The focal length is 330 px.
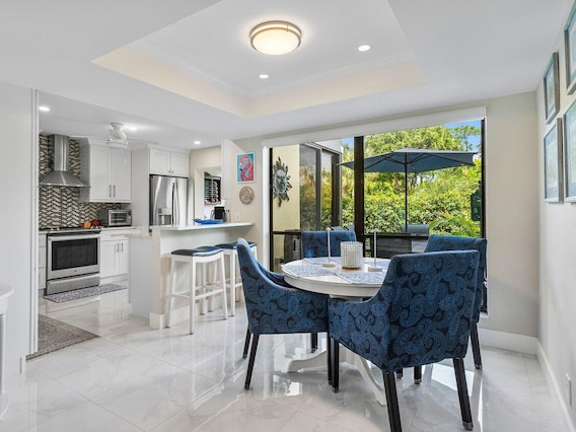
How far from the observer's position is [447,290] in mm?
1730

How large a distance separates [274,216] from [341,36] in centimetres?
262

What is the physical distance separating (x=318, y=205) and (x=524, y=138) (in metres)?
2.40

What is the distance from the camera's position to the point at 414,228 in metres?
3.80

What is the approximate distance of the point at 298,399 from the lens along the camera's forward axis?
212 centimetres

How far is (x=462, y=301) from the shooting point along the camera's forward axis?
5.85ft

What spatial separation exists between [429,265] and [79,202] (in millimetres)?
5737

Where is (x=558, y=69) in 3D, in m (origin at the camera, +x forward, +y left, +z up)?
(2.05, -1.62, 0.88)

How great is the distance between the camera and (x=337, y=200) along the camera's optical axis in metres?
4.44

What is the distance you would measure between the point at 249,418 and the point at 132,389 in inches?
34.3

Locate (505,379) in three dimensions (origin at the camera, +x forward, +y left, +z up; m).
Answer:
(2.41, -1.54, -1.16)

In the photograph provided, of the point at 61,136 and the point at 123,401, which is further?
the point at 61,136

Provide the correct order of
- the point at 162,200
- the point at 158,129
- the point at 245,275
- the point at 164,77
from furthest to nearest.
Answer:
the point at 162,200 → the point at 158,129 → the point at 164,77 → the point at 245,275

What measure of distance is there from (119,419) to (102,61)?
7.56ft

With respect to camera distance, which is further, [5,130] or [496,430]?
[5,130]

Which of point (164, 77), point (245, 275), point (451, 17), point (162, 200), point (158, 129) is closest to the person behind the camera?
point (451, 17)

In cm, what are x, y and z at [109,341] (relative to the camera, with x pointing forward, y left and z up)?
(303, 165, -116)

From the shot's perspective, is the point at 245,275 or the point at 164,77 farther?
the point at 164,77

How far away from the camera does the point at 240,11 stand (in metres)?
2.12

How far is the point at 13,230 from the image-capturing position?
8.10ft

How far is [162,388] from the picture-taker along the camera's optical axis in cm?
222

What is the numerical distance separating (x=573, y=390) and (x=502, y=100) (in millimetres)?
2314

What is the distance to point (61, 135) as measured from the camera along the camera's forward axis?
4.98m
